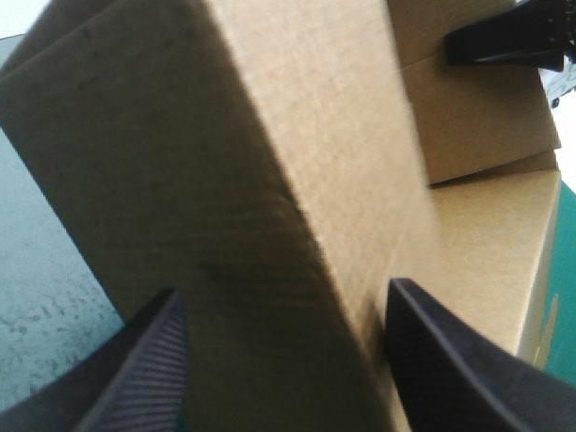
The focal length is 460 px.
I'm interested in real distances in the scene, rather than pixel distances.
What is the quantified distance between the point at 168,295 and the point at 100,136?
0.045 meters

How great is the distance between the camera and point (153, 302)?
0.109m

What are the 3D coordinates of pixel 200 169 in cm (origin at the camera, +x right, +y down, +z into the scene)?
(-2.0, -1.1, 10.8)

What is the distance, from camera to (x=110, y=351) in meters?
0.088

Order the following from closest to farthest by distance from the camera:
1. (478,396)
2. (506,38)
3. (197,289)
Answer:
(478,396) → (197,289) → (506,38)

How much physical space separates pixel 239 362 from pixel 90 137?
0.077 m

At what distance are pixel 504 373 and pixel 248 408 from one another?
0.314 ft

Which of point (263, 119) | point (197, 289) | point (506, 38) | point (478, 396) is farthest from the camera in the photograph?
point (506, 38)

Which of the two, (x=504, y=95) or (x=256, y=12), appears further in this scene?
(x=504, y=95)

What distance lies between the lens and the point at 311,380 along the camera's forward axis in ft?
0.413

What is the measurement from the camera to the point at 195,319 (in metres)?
0.140

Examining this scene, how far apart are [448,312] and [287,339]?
4.3 cm

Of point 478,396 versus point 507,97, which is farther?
point 507,97

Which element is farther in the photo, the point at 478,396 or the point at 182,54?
the point at 182,54

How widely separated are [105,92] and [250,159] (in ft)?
0.138

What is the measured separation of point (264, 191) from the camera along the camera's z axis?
10.2 cm

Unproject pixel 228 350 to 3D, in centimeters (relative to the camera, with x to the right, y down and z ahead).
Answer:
(-1.8, 4.0, 14.0)

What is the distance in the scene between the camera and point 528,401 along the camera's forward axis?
0.221ft

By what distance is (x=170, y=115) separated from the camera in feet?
0.342

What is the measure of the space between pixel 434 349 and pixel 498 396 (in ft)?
0.064

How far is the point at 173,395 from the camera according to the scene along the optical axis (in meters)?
0.107

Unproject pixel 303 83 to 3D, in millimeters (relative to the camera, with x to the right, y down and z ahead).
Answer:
(4, -33, 115)

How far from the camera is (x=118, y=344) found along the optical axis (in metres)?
0.091
